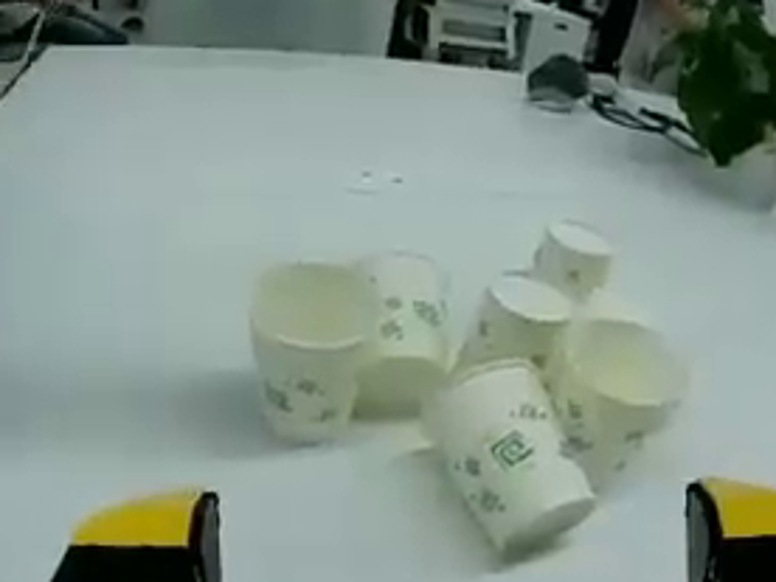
1. When the plant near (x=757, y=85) is dragged toward the photo's centre, which side of it leads, left or right?
A: left B: right
A: left
2. If the robot exchanged the positions of the plant and the white paper cup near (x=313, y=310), would the plant appear on the left or right of the white paper cup?
A: right B: left
B: left
3. With +z pointing forward from the camera, does the plant have the greater z coordinate compared with the white paper cup?
A: yes B: no
A: yes
